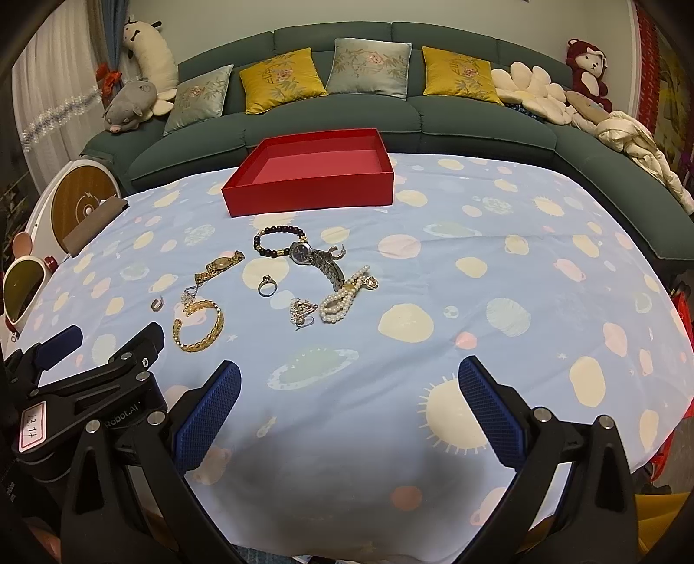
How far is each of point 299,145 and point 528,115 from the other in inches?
48.25

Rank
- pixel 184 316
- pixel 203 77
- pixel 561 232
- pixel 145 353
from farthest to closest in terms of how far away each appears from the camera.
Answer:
pixel 203 77 > pixel 561 232 > pixel 184 316 > pixel 145 353

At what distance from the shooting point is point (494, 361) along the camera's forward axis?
0.620 ft

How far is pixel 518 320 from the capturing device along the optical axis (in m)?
0.212

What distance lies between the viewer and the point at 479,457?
139 millimetres

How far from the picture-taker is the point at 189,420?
0.212ft

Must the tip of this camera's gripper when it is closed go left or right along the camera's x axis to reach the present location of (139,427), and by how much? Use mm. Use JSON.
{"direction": "left", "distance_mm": 66}

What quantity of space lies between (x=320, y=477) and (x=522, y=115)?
145.0 centimetres

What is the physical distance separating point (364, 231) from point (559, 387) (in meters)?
0.270

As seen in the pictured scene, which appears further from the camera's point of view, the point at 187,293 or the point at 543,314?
the point at 187,293

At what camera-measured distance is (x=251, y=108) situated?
3.503 feet

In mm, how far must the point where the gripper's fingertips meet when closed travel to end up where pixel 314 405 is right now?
78

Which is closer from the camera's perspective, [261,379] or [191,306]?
[261,379]

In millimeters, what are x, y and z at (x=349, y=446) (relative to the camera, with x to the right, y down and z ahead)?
(1, 112, 157)

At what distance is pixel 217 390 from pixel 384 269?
210 mm

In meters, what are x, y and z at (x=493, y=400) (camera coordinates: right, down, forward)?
(0.051, 0.042, 0.076)

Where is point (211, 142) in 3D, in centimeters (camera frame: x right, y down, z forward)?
(-57.6, -58.6, 91.0)

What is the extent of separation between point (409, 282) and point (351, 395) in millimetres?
123

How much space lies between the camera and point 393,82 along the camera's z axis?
1.036 metres

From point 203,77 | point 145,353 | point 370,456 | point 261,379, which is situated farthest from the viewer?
point 203,77

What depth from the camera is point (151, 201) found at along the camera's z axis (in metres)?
0.462

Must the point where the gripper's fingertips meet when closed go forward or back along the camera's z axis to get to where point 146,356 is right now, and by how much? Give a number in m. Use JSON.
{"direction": "back", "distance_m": 0.022}

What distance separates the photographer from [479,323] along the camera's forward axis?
0.215 m

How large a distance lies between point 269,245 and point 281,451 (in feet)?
0.759

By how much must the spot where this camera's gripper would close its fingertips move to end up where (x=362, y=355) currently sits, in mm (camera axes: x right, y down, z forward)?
(11, 22, 77)

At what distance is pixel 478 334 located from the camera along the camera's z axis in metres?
0.208

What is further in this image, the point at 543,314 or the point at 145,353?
the point at 543,314
